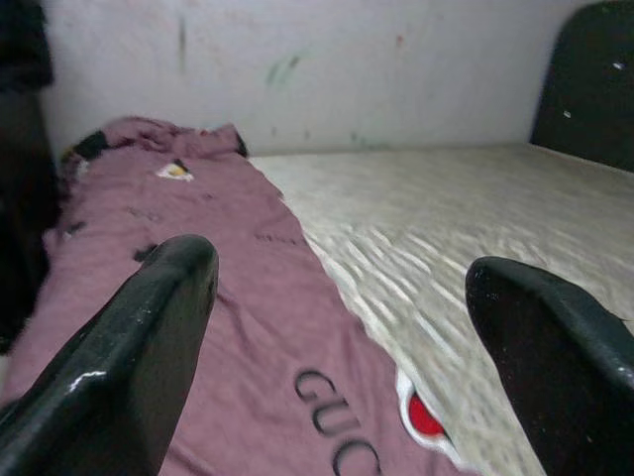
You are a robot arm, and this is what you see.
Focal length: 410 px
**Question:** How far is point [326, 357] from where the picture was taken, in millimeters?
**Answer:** 466 mm.

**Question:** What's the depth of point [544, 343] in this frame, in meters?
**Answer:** 0.073 m.

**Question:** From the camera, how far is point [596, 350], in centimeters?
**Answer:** 6.1 cm.

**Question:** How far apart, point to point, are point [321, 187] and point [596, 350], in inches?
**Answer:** 41.7 in.

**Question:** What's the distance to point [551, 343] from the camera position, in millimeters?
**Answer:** 71 mm.

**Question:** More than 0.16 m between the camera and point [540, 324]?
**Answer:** No.

